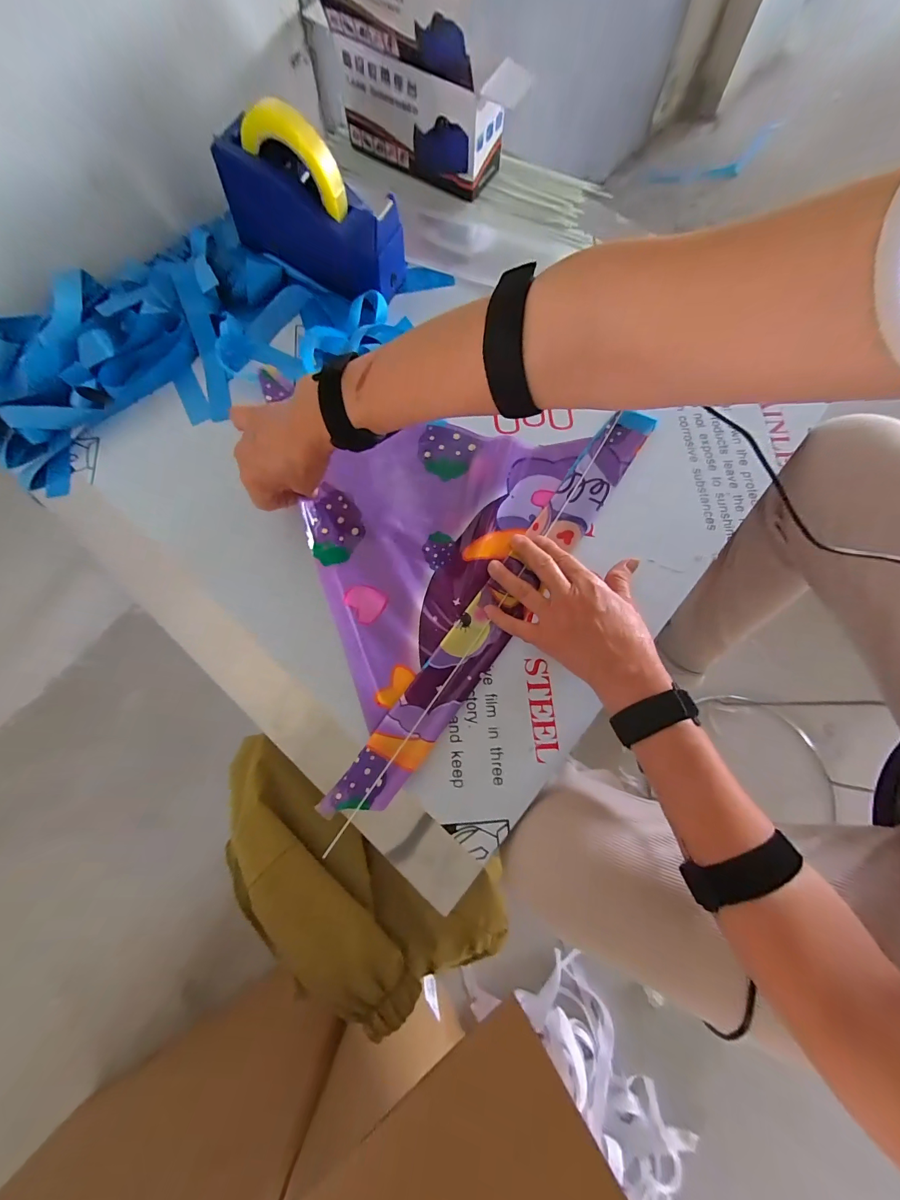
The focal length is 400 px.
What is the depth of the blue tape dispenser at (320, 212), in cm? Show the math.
Edge pixels: (222, 132), (396, 292)
Physical size ≈ 27.0 cm
Apparent size = √((396 − 222)² + (292 − 132)²) = 236 px
Depth = focal length × physical size ÷ apparent size = 400 × 27.0 ÷ 236 = 45.8 cm
